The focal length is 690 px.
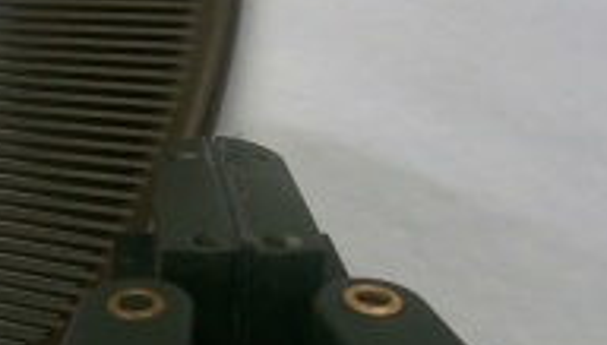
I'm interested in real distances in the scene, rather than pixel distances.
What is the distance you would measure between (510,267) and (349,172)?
0.027 m

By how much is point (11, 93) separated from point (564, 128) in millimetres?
89

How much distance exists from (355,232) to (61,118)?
0.163 feet

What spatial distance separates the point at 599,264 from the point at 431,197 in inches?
0.96

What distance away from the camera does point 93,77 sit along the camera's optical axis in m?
0.109

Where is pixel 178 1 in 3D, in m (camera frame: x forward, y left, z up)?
(0.120, 0.022, 0.030)

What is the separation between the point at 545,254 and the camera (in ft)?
0.352

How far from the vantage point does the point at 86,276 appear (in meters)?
0.098

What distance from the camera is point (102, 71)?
109 millimetres

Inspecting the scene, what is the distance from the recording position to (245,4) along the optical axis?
12.2 cm

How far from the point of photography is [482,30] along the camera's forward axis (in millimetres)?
120

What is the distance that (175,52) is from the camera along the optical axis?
0.111 m

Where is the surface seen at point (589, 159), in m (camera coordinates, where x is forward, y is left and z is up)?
(0.112, -0.041, 0.002)

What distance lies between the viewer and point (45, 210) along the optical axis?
4.00 inches

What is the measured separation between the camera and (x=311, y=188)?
0.111 m

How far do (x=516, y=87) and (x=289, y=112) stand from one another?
3.5cm

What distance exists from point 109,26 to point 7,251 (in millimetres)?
43

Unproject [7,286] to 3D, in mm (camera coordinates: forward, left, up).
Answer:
(98, 45, -17)
